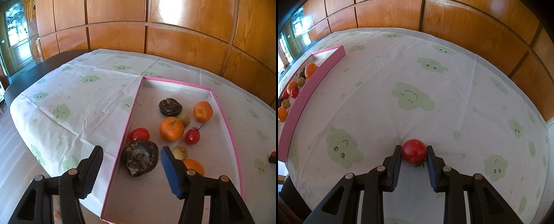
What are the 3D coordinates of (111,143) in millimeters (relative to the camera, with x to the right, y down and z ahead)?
(-42, 51, 188)

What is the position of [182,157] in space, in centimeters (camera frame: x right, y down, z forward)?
(6.0, 6.0, 14.8)

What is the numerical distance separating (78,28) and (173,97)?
74.6 cm

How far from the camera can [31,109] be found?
0.772 feet

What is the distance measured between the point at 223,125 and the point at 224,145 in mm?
42

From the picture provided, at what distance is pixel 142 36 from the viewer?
50.7 cm

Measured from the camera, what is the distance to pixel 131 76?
35.1 centimetres

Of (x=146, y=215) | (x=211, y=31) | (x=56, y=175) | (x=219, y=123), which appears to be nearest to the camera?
(x=146, y=215)

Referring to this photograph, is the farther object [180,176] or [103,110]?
[103,110]

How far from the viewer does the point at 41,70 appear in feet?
1.45

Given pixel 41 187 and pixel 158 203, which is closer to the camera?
pixel 41 187

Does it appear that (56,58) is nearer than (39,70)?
No

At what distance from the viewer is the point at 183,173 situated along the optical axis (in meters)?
0.07

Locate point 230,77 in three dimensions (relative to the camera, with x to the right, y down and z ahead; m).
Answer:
(0.436, -0.163, 0.435)

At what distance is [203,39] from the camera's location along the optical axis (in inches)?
15.64

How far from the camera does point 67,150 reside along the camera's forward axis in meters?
0.17

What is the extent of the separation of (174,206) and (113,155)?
4.57 inches

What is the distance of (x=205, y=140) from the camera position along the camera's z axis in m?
0.20

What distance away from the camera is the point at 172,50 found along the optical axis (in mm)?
495

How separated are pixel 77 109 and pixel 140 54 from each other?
1.346ft

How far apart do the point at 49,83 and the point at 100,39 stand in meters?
0.42

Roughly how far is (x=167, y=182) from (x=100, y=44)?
732mm

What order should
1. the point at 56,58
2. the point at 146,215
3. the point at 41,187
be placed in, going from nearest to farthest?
the point at 41,187, the point at 146,215, the point at 56,58
